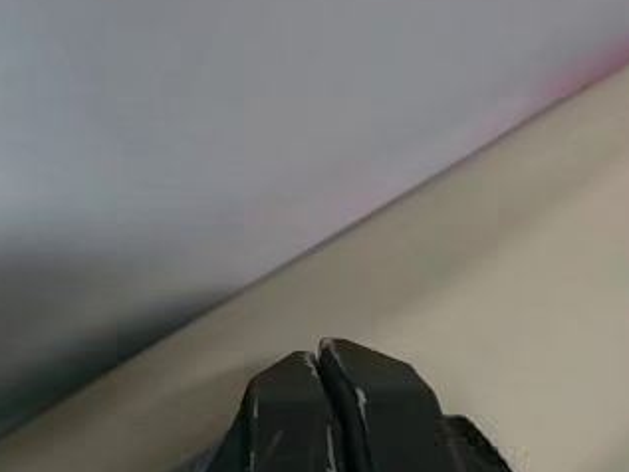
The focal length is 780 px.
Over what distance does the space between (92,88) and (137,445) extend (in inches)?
1.76

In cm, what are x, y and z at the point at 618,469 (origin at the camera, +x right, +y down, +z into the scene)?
(5.8, 4.5, 15.1)

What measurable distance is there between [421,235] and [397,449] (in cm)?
6.5

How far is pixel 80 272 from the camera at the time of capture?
0.294ft

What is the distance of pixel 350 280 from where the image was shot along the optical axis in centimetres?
11.8

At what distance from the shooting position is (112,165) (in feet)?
0.30

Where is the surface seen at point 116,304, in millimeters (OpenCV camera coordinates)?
(-24, 8, 92)

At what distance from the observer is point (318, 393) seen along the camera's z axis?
77 mm

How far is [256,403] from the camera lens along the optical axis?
0.07 metres

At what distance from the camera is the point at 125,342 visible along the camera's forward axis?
9.3 cm

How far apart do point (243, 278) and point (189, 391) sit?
1.7 cm

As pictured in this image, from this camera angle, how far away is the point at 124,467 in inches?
3.80

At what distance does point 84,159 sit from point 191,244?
17 millimetres

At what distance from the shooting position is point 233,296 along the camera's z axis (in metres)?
0.10

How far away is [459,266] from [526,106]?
0.104ft

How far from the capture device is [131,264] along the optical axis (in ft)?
0.31

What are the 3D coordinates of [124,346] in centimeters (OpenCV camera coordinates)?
(-2.3, 1.3, 9.3)
